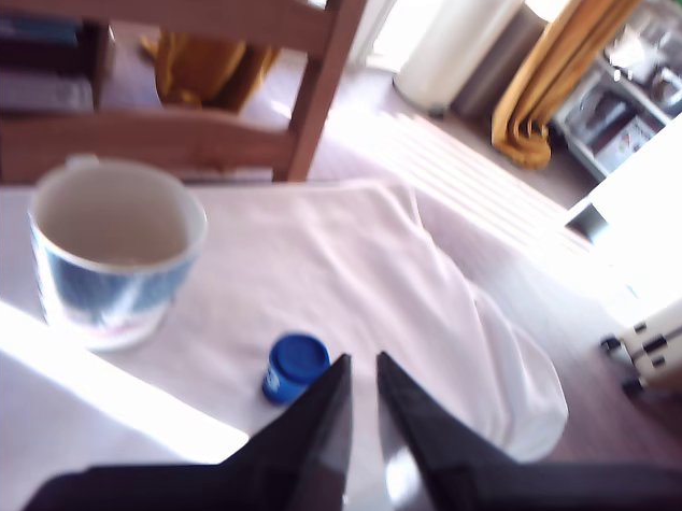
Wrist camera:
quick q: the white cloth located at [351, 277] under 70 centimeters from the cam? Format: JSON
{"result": true}

